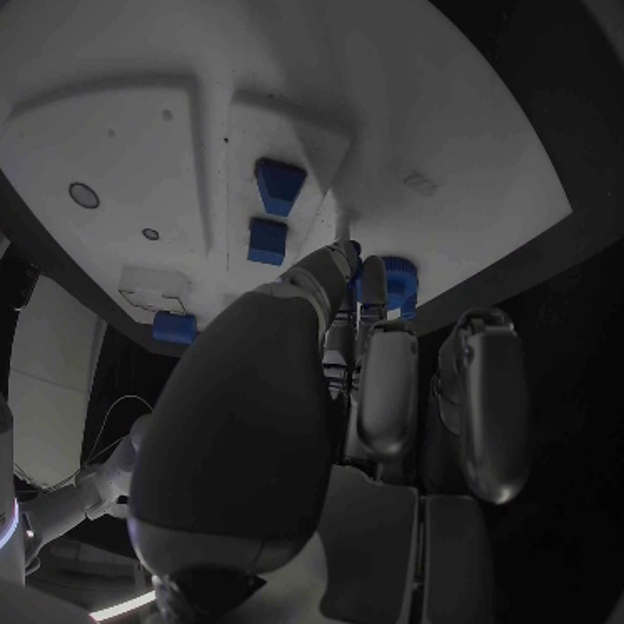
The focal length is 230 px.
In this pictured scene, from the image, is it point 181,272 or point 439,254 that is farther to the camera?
point 181,272

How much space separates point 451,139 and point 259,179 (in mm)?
92

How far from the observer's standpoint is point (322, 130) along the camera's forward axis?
0.273 ft

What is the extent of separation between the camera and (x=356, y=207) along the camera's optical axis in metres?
0.13

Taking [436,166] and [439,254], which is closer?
[436,166]

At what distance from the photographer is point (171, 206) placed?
11.4cm

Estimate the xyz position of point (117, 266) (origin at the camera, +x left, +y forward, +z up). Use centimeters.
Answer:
(19.5, 17.8, 4.1)

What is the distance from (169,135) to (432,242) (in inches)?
6.69

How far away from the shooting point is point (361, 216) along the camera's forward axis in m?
0.14

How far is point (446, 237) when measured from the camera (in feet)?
0.48

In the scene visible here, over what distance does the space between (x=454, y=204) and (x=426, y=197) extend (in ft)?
0.07

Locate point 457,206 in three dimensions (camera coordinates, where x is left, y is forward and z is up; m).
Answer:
(-0.091, 0.121, 0.054)

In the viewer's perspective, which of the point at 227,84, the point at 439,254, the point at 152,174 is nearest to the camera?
the point at 227,84

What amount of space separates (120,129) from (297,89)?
0.259ft

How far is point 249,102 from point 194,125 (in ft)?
0.09

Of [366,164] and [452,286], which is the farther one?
[452,286]

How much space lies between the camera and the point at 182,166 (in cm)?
9.2

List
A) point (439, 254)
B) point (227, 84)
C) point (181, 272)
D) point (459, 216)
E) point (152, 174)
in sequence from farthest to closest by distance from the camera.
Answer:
1. point (181, 272)
2. point (439, 254)
3. point (459, 216)
4. point (152, 174)
5. point (227, 84)

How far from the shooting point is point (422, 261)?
174 mm

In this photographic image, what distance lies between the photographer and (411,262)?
6.85 inches

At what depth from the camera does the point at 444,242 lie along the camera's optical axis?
0.15 metres

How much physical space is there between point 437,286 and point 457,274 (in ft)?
0.08

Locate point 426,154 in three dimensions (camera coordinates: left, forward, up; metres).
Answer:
(-0.057, 0.096, 0.063)
